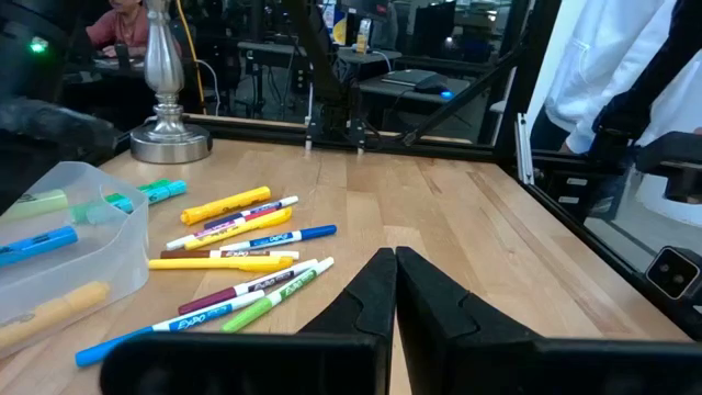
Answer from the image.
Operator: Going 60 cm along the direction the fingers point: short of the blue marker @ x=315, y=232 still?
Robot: no
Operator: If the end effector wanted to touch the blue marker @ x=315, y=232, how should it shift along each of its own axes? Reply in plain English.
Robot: Move 5.8 cm left, 12.6 cm down and 29.2 cm forward.
